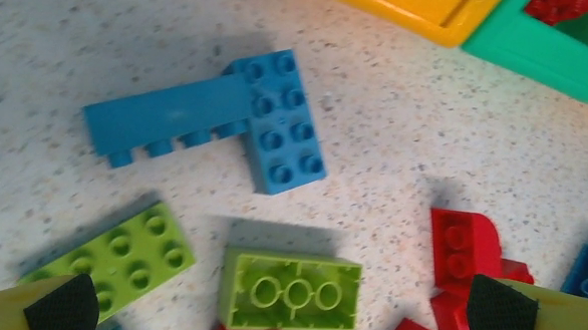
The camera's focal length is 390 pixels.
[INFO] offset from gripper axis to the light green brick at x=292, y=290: right: 5 millimetres; down: 68 millimetres
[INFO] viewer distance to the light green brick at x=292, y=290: 184 millimetres
